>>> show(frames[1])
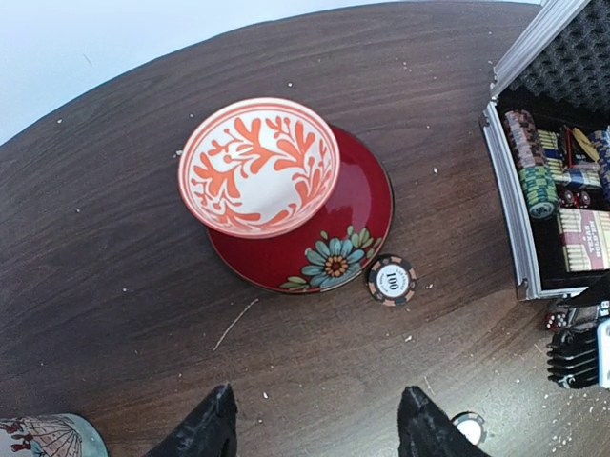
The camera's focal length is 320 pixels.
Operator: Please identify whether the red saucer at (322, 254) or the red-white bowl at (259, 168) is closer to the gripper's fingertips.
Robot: red saucer
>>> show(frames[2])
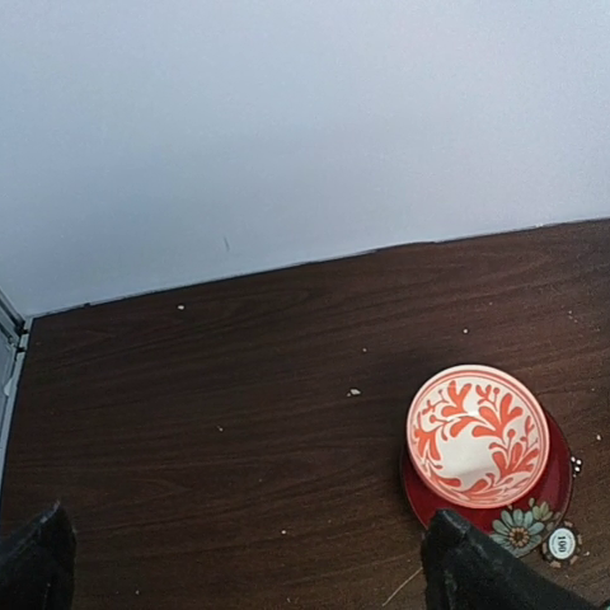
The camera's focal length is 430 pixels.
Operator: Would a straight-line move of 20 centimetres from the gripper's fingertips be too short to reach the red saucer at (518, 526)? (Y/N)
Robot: Y
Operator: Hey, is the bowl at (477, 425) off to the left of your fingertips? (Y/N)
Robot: N
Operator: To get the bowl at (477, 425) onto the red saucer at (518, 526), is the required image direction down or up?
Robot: down
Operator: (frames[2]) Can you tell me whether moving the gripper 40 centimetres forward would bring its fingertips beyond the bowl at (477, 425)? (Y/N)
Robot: Y
